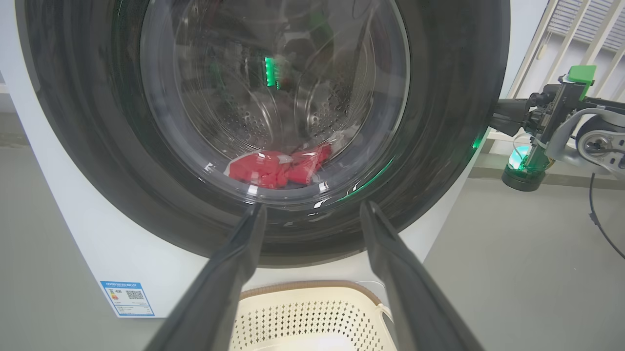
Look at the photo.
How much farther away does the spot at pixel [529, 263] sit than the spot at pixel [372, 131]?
Approx. 43.3 cm.
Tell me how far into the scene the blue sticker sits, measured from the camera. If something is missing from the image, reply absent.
Approx. 41.4 cm.
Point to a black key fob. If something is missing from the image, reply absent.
absent
